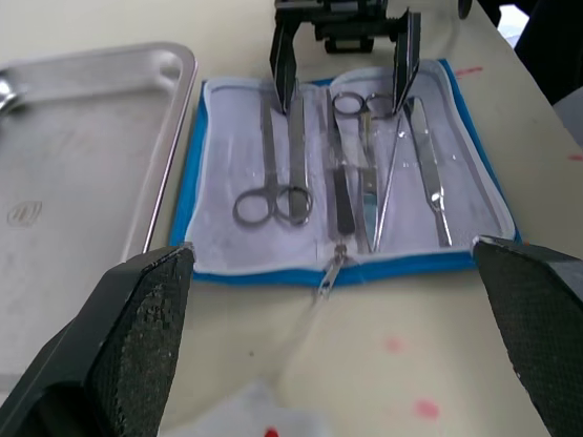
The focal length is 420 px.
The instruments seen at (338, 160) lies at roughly 0.26 metres from the camera.
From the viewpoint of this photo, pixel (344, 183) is 0.24 metres away.
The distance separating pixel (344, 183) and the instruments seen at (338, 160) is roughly 0.02 metres.
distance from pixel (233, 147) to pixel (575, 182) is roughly 0.21 metres
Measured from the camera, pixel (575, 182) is 0.24 metres away.
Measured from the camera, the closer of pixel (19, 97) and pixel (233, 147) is pixel (233, 147).
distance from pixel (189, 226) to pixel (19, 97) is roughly 0.25 metres
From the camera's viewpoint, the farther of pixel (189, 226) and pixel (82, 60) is pixel (82, 60).
